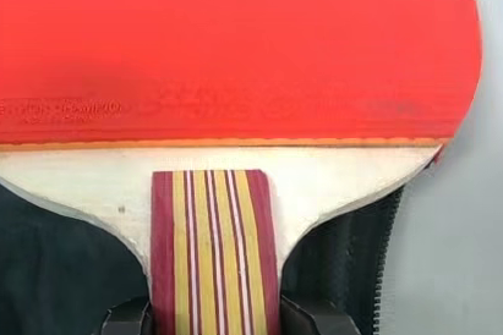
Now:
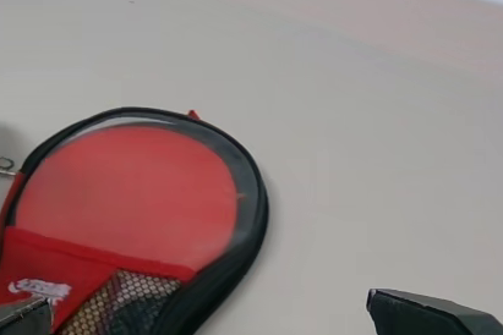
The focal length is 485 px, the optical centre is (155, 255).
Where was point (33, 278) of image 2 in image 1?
hidden
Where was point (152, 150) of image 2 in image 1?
out of view
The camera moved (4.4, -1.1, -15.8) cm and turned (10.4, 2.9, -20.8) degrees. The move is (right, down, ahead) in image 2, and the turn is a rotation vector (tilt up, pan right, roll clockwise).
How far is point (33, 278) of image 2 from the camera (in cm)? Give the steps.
In image 1: hidden, so can't triangulate
Depth: about 28.4 cm
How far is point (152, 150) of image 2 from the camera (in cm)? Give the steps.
In image 1: out of view, so can't triangulate
Depth: about 36.6 cm
